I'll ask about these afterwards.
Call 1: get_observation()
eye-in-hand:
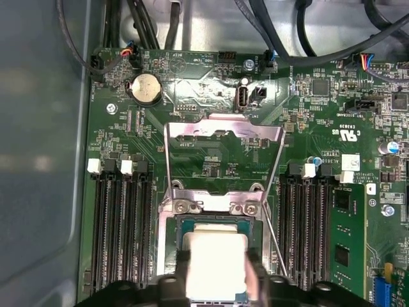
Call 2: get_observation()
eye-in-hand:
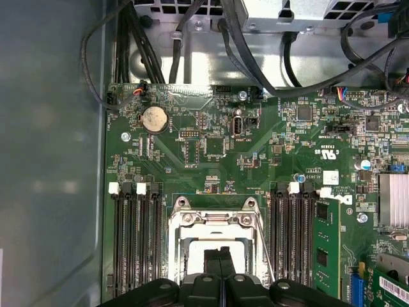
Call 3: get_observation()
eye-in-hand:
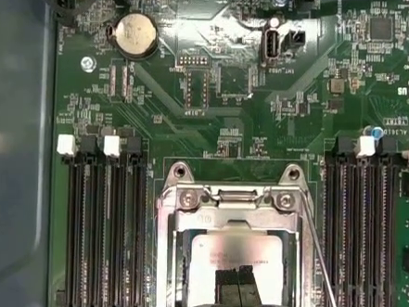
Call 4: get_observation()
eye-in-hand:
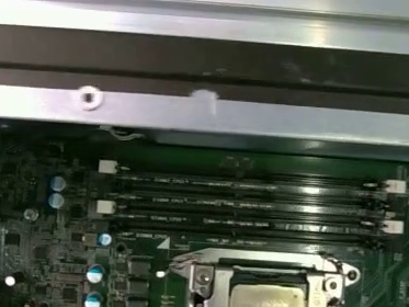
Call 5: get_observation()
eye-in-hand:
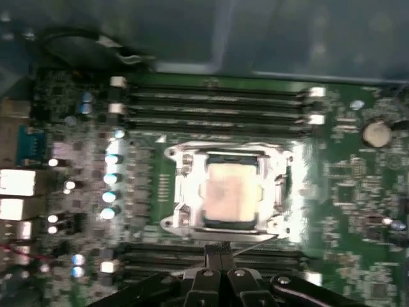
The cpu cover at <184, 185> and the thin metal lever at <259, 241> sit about 7.2 centimeters from each other.
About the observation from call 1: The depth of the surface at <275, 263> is 17.0 centimeters.
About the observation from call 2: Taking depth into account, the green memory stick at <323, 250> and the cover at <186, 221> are 10.5 centimeters apart.
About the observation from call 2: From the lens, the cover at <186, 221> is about 19.8 centimeters away.
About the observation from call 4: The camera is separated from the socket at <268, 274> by 23.4 centimeters.
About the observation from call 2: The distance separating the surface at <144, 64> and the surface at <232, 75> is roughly 7.8 centimeters.
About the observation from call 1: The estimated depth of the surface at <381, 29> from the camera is 17.4 centimeters.
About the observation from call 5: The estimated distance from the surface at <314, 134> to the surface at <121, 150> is 14.7 centimeters.
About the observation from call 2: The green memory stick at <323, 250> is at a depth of 18.8 centimeters.
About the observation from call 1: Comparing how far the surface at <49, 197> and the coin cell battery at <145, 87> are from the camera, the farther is the coin cell battery at <145, 87>.
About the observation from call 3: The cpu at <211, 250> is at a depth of 17.3 centimeters.
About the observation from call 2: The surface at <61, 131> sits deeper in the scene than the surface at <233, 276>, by 3.4 centimeters.
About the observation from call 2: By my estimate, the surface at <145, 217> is 20.0 centimeters from the camera.
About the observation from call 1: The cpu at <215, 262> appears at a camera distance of 16.0 centimeters.
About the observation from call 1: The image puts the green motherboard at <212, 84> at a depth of 17.8 centimeters.
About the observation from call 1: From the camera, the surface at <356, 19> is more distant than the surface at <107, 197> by 2.7 centimeters.
